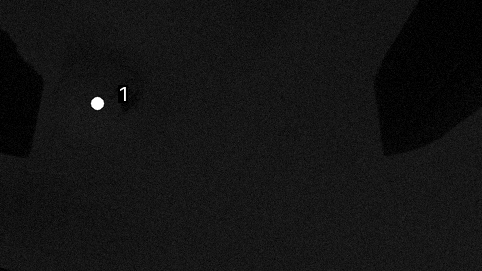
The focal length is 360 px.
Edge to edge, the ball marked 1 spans 38 millimeters.
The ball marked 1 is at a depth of 154 millimeters.
